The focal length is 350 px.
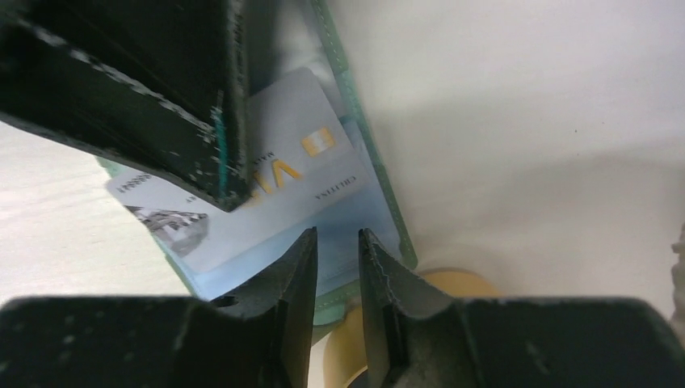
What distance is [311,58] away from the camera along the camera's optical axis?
136 mm

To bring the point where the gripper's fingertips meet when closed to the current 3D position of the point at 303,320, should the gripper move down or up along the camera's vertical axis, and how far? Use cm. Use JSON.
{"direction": "down", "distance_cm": 1.9}

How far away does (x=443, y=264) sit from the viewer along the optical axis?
0.18m

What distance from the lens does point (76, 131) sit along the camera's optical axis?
0.09 metres

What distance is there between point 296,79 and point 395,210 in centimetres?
7.2

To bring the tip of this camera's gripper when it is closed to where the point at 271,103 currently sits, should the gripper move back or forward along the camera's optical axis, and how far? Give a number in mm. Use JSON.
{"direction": "back", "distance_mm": 19}

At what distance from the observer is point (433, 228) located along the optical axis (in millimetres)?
170

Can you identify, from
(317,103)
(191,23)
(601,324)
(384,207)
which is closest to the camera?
(601,324)

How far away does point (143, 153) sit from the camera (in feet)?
0.34

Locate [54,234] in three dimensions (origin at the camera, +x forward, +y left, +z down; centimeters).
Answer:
(14.6, 12.0, 1.6)

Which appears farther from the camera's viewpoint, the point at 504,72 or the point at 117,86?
the point at 504,72

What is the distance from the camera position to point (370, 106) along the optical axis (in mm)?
146

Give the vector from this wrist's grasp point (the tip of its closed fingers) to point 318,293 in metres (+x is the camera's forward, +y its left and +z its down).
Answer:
(0.014, 0.009, 0.029)

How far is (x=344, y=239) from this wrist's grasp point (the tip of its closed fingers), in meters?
0.007

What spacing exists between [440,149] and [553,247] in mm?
88

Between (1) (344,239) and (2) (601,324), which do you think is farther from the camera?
(1) (344,239)

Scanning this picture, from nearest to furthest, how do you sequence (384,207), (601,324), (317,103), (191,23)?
1. (601,324)
2. (191,23)
3. (317,103)
4. (384,207)

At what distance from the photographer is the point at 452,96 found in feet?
0.49

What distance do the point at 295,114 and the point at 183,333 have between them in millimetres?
109

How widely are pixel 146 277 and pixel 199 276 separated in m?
0.03

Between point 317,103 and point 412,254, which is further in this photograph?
point 412,254

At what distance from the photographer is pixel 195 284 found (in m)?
0.15

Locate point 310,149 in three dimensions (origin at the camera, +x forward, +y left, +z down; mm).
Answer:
(138, 12, -18)

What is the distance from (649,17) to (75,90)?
8.44 inches

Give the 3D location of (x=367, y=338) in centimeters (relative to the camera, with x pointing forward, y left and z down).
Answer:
(10.6, -0.8, 4.3)

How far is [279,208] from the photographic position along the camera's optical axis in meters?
0.14

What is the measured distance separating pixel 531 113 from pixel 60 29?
0.17 metres
